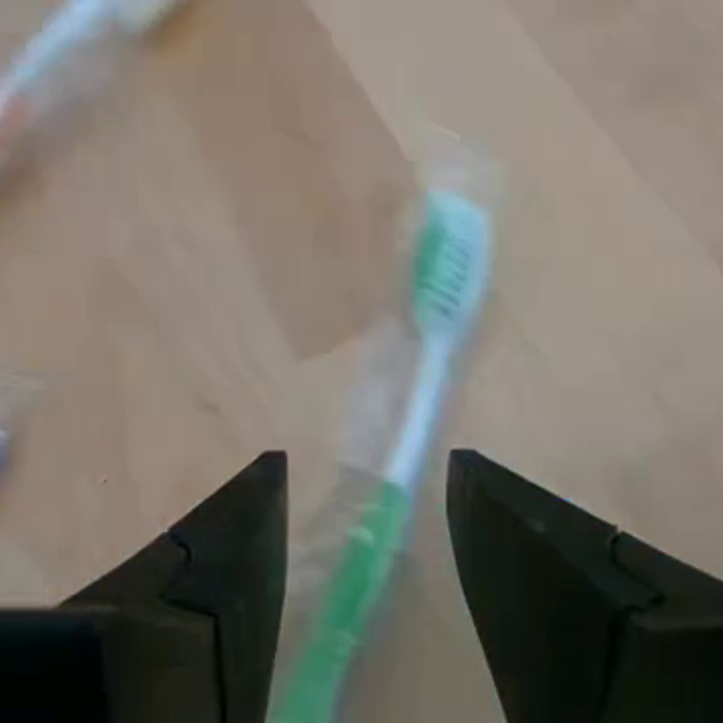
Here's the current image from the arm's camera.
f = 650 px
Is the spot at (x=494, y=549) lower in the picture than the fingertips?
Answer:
Yes.
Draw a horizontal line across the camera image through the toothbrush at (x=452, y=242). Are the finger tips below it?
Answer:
Yes.
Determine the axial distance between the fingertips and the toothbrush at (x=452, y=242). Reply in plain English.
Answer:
About 2.3 in, forward only.
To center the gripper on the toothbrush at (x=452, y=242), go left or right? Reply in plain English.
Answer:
Right, as far as I can tell.
